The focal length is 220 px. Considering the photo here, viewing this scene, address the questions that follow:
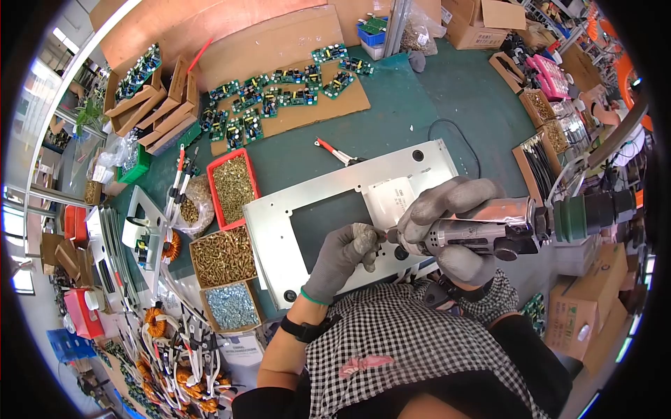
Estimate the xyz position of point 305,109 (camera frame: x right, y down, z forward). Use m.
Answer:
(-0.082, -0.279, 0.610)

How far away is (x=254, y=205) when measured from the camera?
0.425m

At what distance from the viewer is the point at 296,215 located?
0.571 metres

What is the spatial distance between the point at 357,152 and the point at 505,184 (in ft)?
1.677

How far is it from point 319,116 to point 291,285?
1.540ft

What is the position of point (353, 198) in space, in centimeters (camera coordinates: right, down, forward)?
(5.6, -0.5, 55.2)

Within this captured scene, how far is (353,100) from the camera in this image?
23.94 inches

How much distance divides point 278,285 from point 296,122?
457mm

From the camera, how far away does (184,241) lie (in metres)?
0.560

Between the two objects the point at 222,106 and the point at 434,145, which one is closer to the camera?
the point at 434,145

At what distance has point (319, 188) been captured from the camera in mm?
424

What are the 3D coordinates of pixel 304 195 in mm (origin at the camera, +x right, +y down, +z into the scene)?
(-53, -10, 424)

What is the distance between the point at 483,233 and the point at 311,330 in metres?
0.287

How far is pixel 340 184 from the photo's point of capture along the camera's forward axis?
0.420 metres

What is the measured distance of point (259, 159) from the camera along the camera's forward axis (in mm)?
601

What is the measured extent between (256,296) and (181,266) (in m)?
0.306

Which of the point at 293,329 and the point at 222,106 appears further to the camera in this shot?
the point at 222,106

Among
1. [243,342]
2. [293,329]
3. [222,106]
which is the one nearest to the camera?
[293,329]

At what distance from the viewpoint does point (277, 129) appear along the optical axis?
608 millimetres

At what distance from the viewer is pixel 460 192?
0.400ft

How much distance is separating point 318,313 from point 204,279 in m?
0.404

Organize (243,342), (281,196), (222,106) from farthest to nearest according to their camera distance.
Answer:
(222,106) > (243,342) > (281,196)

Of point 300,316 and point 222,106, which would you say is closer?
point 300,316
